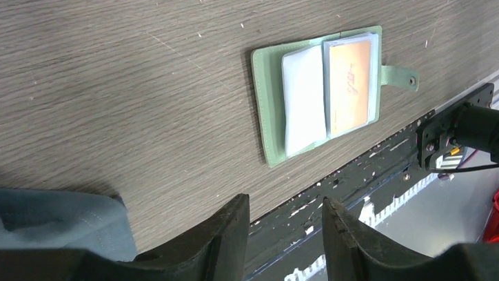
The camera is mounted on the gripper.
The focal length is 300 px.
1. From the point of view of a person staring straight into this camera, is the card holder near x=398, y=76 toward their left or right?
left
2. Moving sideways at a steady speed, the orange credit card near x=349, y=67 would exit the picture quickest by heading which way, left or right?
right
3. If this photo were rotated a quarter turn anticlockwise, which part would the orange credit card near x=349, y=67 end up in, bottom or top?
top
